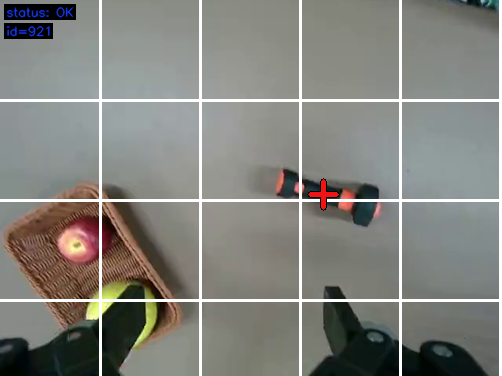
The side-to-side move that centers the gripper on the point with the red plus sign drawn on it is 4.7 in to the right.
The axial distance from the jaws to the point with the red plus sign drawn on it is 13.9 in.
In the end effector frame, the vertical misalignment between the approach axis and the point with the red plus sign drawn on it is 0.1 in up.
